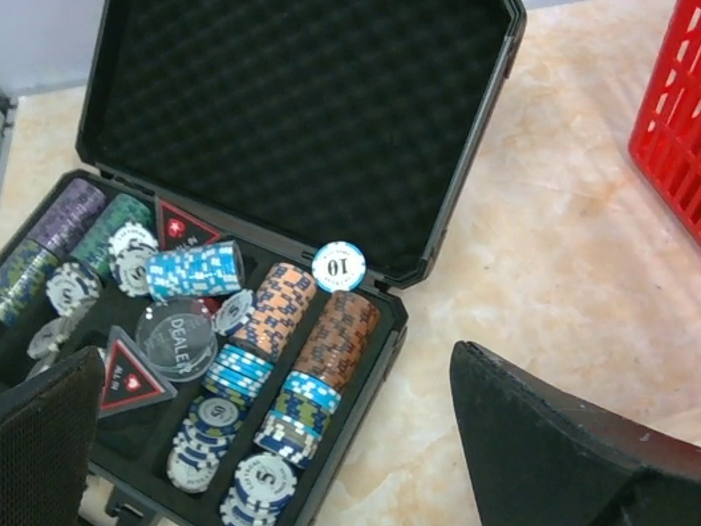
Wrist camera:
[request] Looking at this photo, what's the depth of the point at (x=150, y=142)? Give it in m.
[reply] Roughly 0.497 m
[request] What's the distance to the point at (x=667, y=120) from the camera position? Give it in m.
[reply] Roughly 0.471 m
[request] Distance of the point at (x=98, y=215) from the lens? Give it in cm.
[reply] Roughly 45.4 cm
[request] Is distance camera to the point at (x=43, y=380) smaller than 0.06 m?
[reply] No
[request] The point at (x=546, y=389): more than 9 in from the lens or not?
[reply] No
